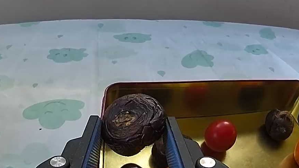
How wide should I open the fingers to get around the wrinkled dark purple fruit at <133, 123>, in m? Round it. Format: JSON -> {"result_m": 0.04}
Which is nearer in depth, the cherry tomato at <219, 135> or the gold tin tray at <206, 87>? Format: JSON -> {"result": "cherry tomato"}
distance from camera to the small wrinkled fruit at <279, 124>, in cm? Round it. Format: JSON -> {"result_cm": 18}
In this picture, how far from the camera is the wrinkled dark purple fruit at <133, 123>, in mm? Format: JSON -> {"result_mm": 109}
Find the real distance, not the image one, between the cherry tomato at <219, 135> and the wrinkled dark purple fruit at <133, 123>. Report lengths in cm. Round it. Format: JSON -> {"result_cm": 10}
